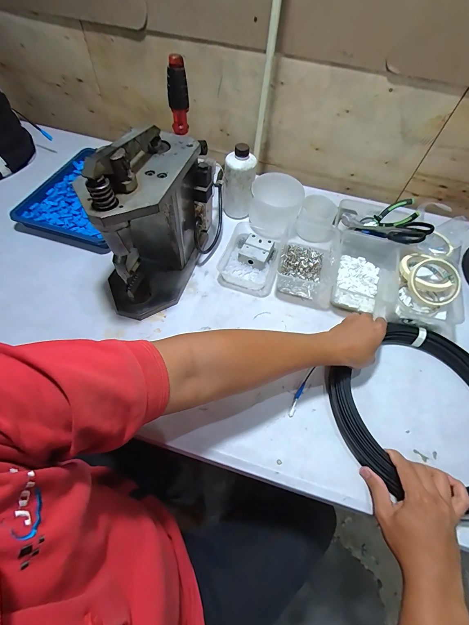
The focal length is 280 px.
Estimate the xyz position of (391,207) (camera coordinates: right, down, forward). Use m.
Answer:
(0.360, -0.241, 0.632)

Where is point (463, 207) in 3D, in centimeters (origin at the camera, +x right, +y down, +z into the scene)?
(70.3, -32.2, 84.6)

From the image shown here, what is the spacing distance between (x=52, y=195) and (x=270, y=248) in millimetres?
541

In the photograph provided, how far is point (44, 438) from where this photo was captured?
0.213 metres

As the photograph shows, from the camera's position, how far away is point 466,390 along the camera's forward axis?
0.484 m

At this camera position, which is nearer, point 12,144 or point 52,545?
point 52,545

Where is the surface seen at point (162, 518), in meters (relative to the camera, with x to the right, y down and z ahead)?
(-0.122, 0.349, 0.467)

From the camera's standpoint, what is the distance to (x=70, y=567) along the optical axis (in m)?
0.202

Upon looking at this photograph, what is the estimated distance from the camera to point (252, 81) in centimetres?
70.0

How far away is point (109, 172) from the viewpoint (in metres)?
0.363

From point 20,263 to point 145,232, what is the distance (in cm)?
29.5

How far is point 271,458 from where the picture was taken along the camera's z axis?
0.414 meters

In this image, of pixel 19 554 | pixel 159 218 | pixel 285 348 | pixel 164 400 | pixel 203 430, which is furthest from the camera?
pixel 159 218

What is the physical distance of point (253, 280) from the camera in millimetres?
601

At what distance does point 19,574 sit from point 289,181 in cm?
70.5

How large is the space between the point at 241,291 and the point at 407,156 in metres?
0.646

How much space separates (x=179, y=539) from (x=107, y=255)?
571 millimetres

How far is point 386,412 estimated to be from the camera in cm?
46.7

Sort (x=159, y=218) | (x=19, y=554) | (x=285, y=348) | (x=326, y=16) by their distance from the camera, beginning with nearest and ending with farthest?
1. (x=19, y=554)
2. (x=285, y=348)
3. (x=159, y=218)
4. (x=326, y=16)

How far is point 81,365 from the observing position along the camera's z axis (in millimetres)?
247

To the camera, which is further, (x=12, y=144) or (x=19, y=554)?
(x=12, y=144)

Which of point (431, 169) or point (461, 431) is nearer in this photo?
point (461, 431)

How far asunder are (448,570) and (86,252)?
30.48 inches
